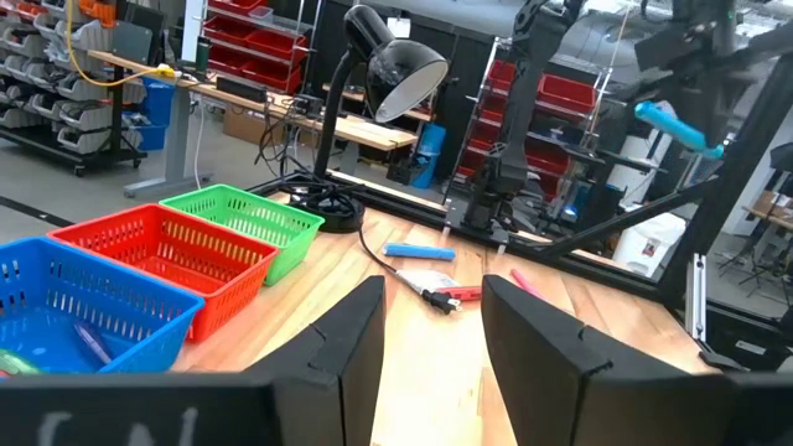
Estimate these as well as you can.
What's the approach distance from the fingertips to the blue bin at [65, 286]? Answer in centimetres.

18.4 cm

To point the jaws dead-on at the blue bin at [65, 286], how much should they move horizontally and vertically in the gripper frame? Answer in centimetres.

27.8 cm to the left / 9.8 cm down

